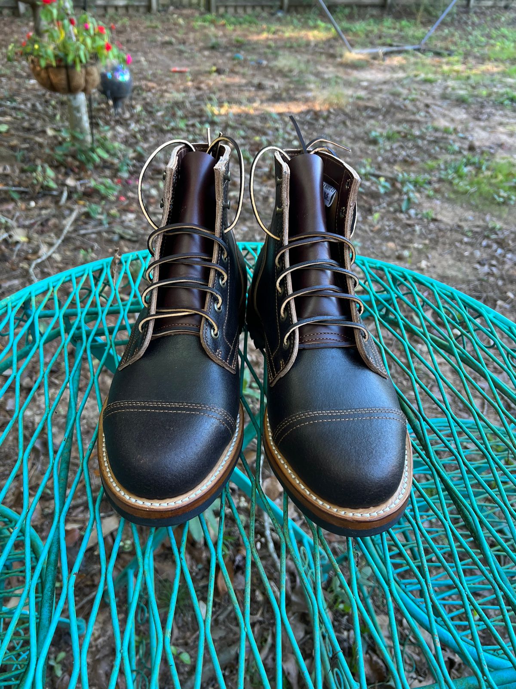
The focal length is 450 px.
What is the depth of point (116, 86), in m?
3.170
